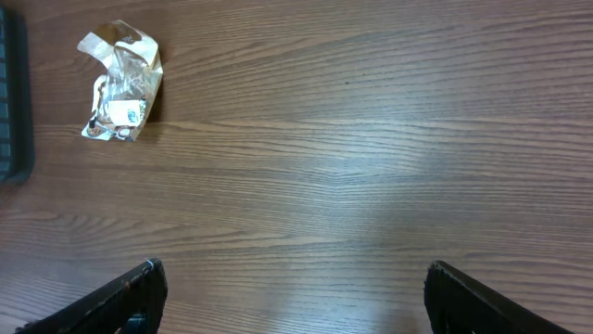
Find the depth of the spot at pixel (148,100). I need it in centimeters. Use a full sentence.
From the viewpoint of this photo, the spot at pixel (148,100) is 46.8 centimeters away.
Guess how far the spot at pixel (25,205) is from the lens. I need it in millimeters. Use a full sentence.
The camera is separated from the spot at pixel (25,205) by 568 millimeters.
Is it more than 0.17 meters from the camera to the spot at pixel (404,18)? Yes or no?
Yes
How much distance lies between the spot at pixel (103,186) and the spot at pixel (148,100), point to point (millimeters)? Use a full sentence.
Measured in 3D, the distance from the spot at pixel (103,186) to the spot at pixel (148,100) is 180 millimeters.
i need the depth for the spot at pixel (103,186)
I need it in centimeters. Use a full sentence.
The spot at pixel (103,186) is at a depth of 52.0 centimeters.
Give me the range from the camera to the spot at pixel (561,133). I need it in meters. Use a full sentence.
Measured from the camera, the spot at pixel (561,133) is 0.346 meters away.
